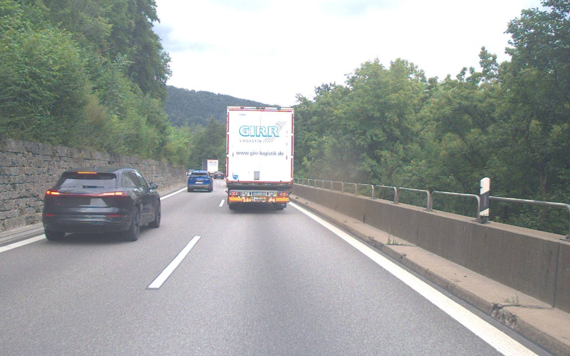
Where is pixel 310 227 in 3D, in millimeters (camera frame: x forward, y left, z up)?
(15828, -760, -1398)

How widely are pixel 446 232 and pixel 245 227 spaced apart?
728 centimetres

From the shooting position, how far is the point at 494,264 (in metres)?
7.63

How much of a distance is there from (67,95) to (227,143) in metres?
5.62

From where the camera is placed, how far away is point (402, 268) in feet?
29.5

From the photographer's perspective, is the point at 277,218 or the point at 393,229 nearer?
the point at 393,229

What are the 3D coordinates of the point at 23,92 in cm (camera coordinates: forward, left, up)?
(1426, 706, 221)

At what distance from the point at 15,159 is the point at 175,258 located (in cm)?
704

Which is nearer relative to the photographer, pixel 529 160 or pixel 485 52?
pixel 529 160

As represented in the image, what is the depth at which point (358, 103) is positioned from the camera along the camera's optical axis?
126 feet

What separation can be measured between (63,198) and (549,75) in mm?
16049

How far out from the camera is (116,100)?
30174 mm

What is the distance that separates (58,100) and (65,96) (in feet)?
0.82

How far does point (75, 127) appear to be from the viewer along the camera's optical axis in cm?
1991

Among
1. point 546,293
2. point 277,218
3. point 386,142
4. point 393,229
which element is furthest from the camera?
point 386,142

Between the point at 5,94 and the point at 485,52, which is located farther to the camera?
the point at 485,52

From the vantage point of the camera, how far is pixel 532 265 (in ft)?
21.5

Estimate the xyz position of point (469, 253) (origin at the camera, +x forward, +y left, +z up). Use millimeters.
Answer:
(8411, -2904, -1138)

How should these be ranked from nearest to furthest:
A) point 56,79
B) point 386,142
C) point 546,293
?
point 546,293, point 56,79, point 386,142

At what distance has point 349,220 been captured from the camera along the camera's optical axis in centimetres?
1688

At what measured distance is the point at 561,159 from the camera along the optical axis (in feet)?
50.0

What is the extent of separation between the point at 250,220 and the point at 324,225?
2871 millimetres

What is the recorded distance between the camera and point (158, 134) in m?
40.1
